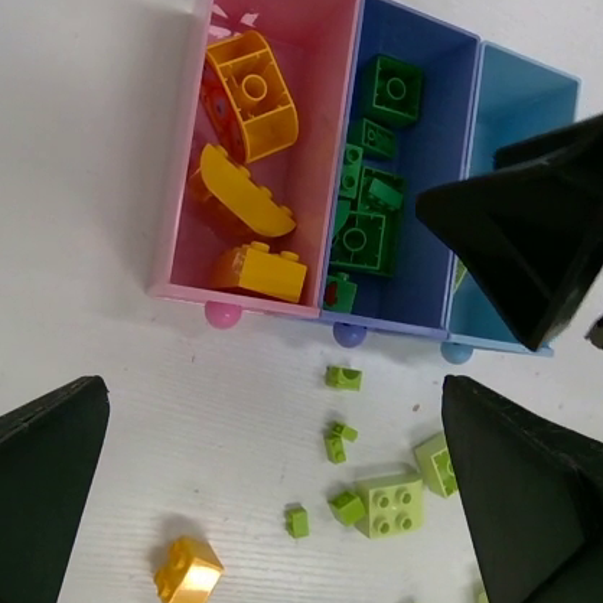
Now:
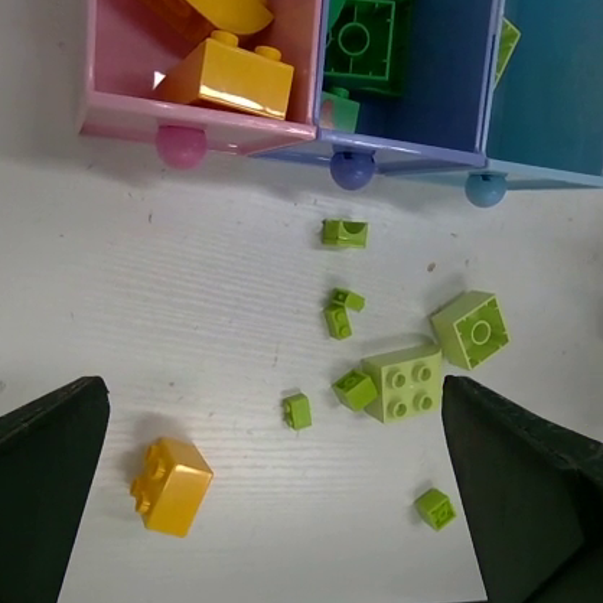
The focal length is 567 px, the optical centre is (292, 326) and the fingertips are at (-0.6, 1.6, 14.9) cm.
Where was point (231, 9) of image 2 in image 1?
[265, 220]
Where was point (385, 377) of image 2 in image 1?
[372, 498]
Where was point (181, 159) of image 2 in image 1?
[221, 322]
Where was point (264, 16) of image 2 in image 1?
[289, 224]
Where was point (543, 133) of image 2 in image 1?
[500, 314]
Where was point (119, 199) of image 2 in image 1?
[171, 344]
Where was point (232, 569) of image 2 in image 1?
out of view
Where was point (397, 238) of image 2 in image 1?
[387, 383]
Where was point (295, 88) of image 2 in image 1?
[306, 281]
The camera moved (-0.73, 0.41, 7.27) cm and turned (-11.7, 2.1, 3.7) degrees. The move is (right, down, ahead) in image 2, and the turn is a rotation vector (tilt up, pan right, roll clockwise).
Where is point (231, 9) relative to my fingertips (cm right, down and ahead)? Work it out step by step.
Match in image 1: (265, 220)
Lens distortion: small
With the camera's turn undone = (265, 220) rotated by (11.7, -2.1, -3.7) degrees = (231, 96)
Shift in y = 96 − 9 = 87 px
Pixels from centre = 96 − 326 = -230 px
Depth = (focal length × move down − pixels from centre × move ahead) ÷ shift = (567 × 0.41 − (-230) × 7.27) ÷ 87 = (232.47 − (-1672.1)) ÷ 87 = 1904.57 ÷ 87 = 21.9 cm
Right of the camera ≈ -2.4 cm
Down from the camera ≈ -12.5 cm
From the fingertips = (right, down, depth) − fingertips = (-2.4, -12.5, 21.9) − (-0.6, 1.6, 14.9) = (-1.8, -14.1, 7.0) cm
Between the fingers? no
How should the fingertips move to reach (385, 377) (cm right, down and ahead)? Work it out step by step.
Match in image 1: (372, 498)
Lens distortion: small
With the camera's turn undone = (372, 498) rotated by (11.7, -2.1, -3.7) degrees = (355, 372)
Shift in x = 355 − 385 = -30 px
Pixels from centre = 355 − 292 = 63 px
Depth = (focal length × move right − pixels from centre × move ahead) ÷ shift = (567 × (-0.73) − 63 × 7.27) ÷ (-30) = (-413.91 − 458.01) ÷ (-30) = -871.92 ÷ (-30) = 29.1 cm
Right of the camera = (x − centre x) × depth ÷ focal length = (385 − 292) × 29.1 ÷ 567 = 4.8 cm
Down from the camera = (y − centre y) × depth ÷ focal length = (377 − 326) × 29.1 ÷ 567 = 2.6 cm
From the fingertips = (right, down, depth) − fingertips = (4.8, 2.6, 29.1) − (-0.6, 1.6, 14.9) = (5.4, 1.0, 14.2) cm
Between the fingers? no
